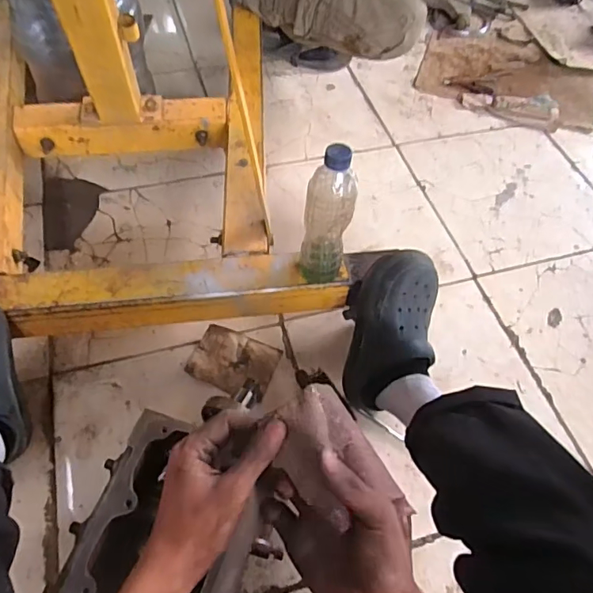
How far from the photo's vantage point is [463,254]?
102.6cm

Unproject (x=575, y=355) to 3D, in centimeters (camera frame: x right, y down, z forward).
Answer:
(50.7, 10.8, 91.9)

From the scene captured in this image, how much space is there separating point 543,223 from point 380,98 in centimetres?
51.6

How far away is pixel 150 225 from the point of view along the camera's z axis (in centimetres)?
100.6

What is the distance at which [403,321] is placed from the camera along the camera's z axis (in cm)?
72.7

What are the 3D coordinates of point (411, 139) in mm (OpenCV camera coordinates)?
(277, -379, 1208)

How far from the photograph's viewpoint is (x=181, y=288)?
74.2 centimetres

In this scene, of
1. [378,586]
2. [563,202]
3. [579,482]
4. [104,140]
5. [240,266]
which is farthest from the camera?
[563,202]

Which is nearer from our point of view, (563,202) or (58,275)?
(58,275)

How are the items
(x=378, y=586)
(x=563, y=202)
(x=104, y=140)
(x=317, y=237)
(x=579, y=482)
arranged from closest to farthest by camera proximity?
(x=378, y=586)
(x=579, y=482)
(x=317, y=237)
(x=104, y=140)
(x=563, y=202)

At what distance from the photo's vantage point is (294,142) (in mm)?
1190

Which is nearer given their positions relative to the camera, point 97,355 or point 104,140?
point 97,355

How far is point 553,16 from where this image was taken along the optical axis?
61.30 inches

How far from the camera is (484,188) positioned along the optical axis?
3.770ft

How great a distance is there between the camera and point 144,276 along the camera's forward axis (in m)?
0.75

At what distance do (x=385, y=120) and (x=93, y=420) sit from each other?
952mm

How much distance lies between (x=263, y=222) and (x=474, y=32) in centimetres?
111.5

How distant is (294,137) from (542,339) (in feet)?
2.31

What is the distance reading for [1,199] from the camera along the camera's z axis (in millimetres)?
806

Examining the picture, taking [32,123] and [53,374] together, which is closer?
[53,374]

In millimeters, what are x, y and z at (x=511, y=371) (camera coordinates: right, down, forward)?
(381, 133, 895)

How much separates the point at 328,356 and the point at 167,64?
0.98 m

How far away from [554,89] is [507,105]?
0.20 metres
